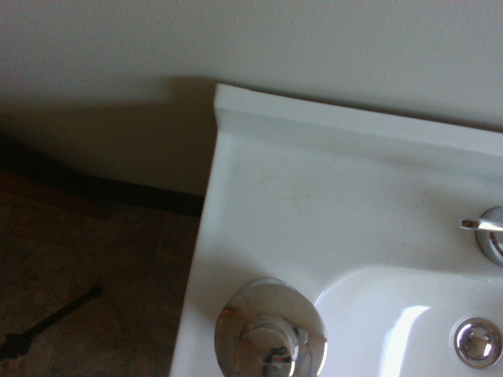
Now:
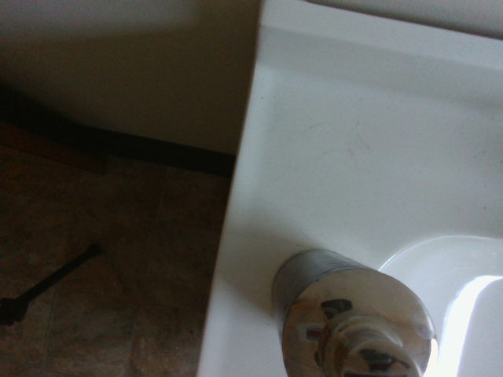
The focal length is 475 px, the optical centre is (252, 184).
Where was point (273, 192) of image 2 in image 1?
[232, 232]
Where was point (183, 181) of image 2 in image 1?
[181, 224]
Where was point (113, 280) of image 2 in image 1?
[113, 319]
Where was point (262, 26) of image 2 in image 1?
[215, 107]
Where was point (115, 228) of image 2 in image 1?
[116, 269]
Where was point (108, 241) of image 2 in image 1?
[110, 282]
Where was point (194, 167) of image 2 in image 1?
[191, 212]
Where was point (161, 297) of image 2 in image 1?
[158, 336]
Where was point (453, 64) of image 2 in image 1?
[365, 133]
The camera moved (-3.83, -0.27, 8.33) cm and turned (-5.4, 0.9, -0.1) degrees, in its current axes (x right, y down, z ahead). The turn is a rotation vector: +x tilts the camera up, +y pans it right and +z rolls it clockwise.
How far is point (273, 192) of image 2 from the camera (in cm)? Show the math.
In image 1: (232, 232)
Lens distortion: small
Corrected for the turn = (232, 232) rotated by (5.4, -0.9, 0.1) degrees = (225, 187)
Shift in x = 225 - 273 = -48 px
Pixels from centre = 225 - 252 = -27 px
Depth = (focal length * move right - pixels from centre * move ahead) / shift = (475 * (-3.83) - (-27) * 8.33) / (-48) = (-1819.25 - (-224.91)) / (-48) = -1594.34 / (-48) = 33.2 cm
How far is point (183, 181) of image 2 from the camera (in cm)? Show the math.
In image 1: (181, 224)
Lens distortion: small
Corrected for the turn = (181, 224) rotated by (5.4, -0.9, 0.1) degrees = (174, 179)
Shift in x = 174 - 183 = -9 px, too small to triangulate
Depth by eye: about 116.6 cm
